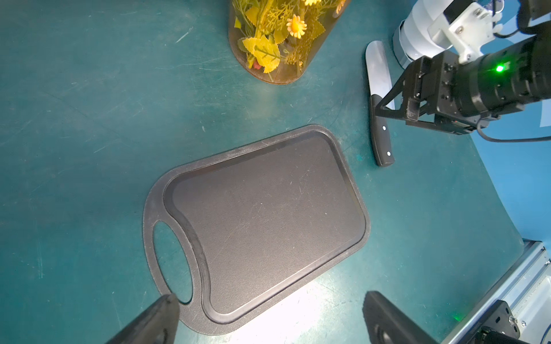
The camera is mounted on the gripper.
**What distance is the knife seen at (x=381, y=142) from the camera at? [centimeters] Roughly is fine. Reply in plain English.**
That's 34 centimetres.

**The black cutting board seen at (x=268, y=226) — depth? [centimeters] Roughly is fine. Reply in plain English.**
Somewhere near 27 centimetres.

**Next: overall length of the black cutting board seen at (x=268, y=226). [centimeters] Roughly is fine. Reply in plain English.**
31 centimetres, roughly.

